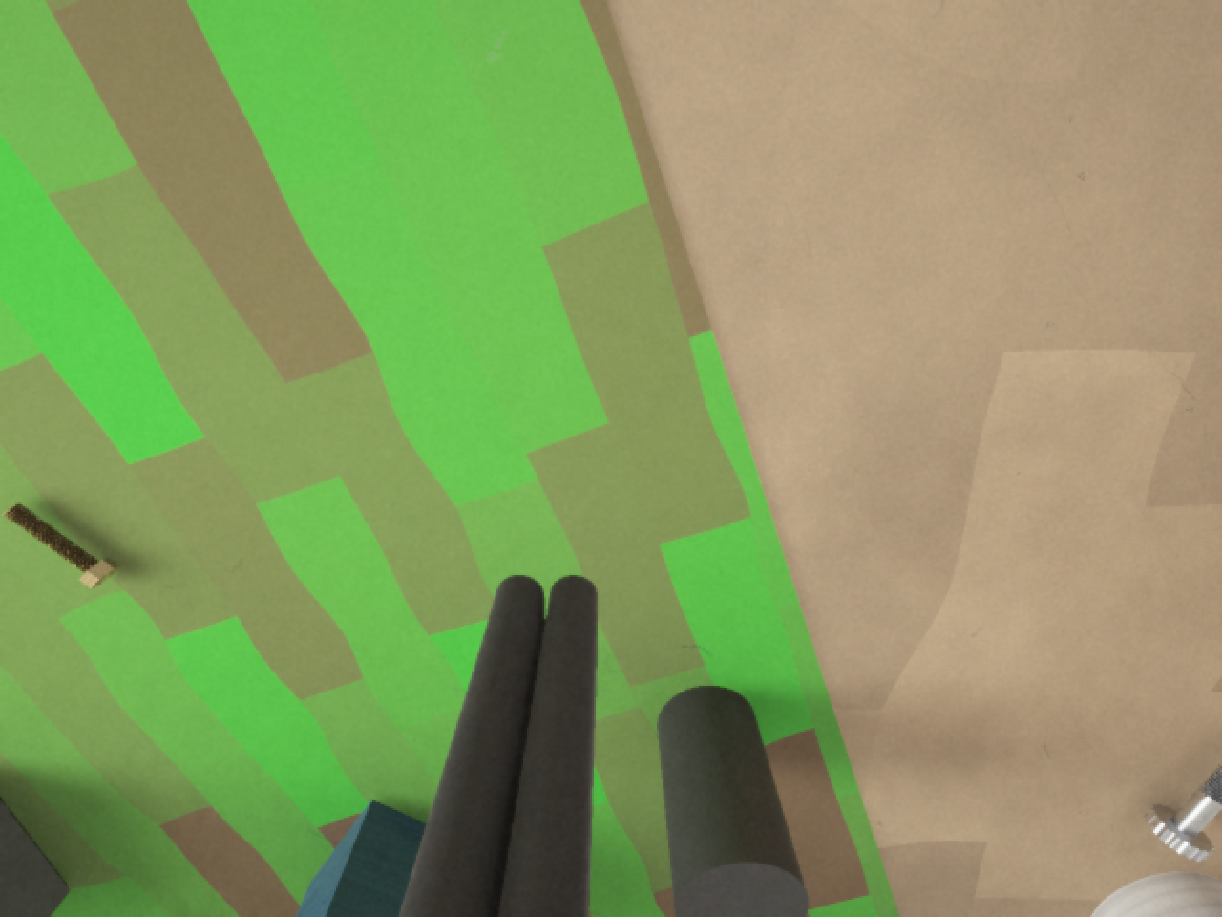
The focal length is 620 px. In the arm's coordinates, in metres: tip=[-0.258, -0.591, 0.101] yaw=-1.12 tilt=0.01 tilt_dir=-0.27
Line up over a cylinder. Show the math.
Cylinder: at (724, 810)
Going straight down, the gripper lands at: (566, 495)
Error right in the image ≈ 0.034 m
Error up in the image ≈ -0.055 m
Image right, in the arm's axes = (cos(yaw), sin(yaw)) = (cos(-1.12), sin(-1.12)) = (0.436, -0.900)
Image up, in the arm's axes = (-sin(yaw), cos(yaw)) = (0.900, 0.436)
Move = error right × image right + error up × image up = 0.034 × (0.436, -0.900) + (-0.055) × (0.900, 0.436) = (-0.035, -0.055) m
New position = tip + move = (-0.258, -0.591) + (-0.035, -0.055) = (-0.293, -0.646) m
Distance to move = √((-0.035)² + (-0.055)²) = 0.065 m
Lined up to begin with (within 0.02 m)? 0.065 ≥ 0.02, so no
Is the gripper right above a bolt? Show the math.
Bolt: at (62, 545)
Going straight down, the gripper lands at: (566, 495)
Error right in the image ≈ -0.116 m
Error up in the image ≈ -0.010 m
Image right, in the arm's axes = (cos(yaw), sin(yaw)) = (cos(-1.12), sin(-1.12)) = (0.436, -0.900)
Image up, in the arm's axes = (-sin(yaw), cos(yaw)) = (0.900, 0.436)
Move = error right × image right + error up × image up = -0.116 × (0.436, -0.900) + (-0.010) × (0.900, 0.436) = (-0.060, 0.100) m
New position = tip + move = (-0.258, -0.591) + (-0.060, 0.100) = (-0.318, -0.491) m
Distance to move = √((-0.060)² + 0.100²) = 0.117 m
Lined up (within 0.02 m)? 0.117 ≥ 0.02, so no
